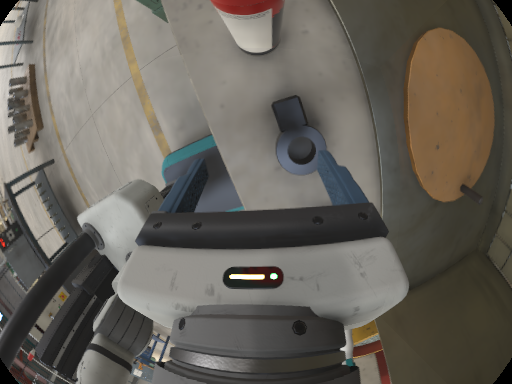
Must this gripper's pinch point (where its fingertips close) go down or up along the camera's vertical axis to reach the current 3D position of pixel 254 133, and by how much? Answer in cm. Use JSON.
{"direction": "up", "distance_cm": 6.2}

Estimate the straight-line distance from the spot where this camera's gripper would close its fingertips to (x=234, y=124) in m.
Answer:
0.13

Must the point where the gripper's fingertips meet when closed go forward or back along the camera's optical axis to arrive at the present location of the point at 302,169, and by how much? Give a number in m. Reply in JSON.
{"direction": "forward", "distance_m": 0.091}

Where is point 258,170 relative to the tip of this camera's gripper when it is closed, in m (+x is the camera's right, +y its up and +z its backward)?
(-0.001, 0.008, -0.128)

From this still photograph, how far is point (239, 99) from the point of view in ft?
0.80

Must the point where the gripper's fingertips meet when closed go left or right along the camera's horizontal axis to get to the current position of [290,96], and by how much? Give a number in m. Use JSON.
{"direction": "right", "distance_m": 0.040}

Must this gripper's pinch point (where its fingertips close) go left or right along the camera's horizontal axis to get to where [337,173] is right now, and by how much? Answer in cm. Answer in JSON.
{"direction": "right", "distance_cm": 5.2}

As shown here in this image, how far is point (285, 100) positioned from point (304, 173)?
0.10 m

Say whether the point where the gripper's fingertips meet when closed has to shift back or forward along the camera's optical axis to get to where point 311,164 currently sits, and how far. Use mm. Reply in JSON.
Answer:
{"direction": "forward", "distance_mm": 86}

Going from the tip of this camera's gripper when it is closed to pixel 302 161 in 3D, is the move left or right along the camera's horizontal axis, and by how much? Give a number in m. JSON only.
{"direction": "right", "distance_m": 0.064}

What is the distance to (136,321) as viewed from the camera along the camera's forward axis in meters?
0.24

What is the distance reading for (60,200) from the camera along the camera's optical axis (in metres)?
1.52

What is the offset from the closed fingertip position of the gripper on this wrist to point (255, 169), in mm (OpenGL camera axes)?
(-6, 10, -128)

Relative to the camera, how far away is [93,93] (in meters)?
0.95

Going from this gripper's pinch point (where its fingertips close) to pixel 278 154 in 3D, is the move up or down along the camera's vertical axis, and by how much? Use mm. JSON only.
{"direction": "up", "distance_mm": 25}

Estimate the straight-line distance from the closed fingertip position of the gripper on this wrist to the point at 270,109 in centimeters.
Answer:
12.8

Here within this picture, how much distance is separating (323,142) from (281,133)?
59mm

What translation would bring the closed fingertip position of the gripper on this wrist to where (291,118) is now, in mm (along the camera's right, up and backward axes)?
(41, 70, -62)

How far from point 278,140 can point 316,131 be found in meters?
0.05

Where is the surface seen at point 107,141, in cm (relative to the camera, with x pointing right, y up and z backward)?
(-122.3, 41.6, -112.8)
